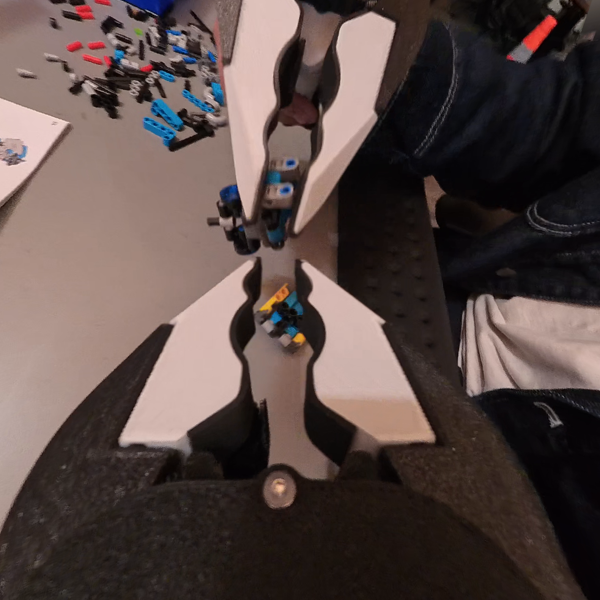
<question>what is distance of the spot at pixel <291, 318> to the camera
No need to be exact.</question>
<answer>approximately 9 inches</answer>
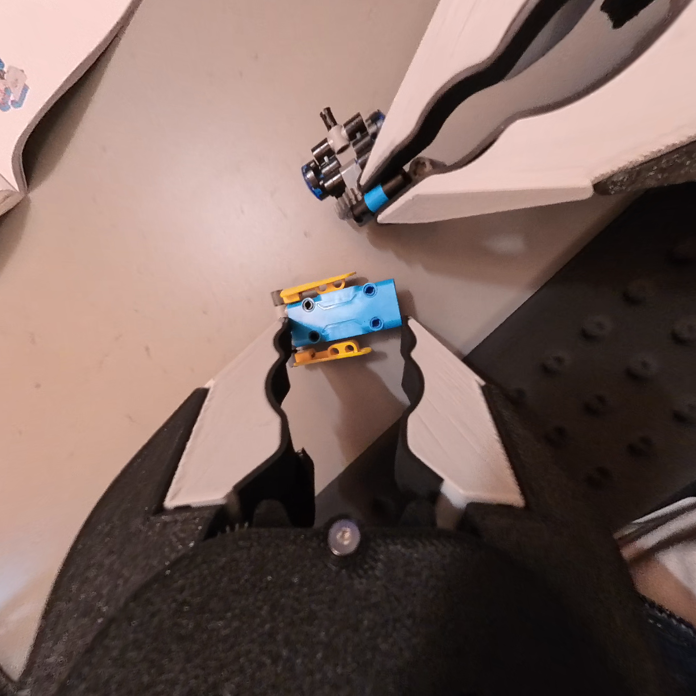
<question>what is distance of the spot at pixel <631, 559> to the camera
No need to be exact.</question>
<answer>approximately 7 inches</answer>
